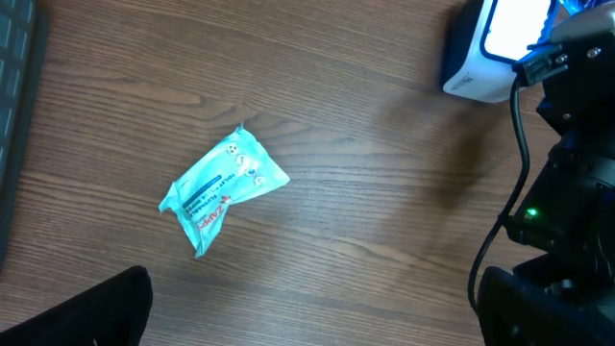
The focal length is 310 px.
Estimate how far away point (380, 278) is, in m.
0.37
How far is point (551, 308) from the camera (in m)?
0.07
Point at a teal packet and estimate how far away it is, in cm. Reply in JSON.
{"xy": [235, 173], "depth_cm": 32.8}
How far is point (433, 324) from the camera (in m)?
0.38
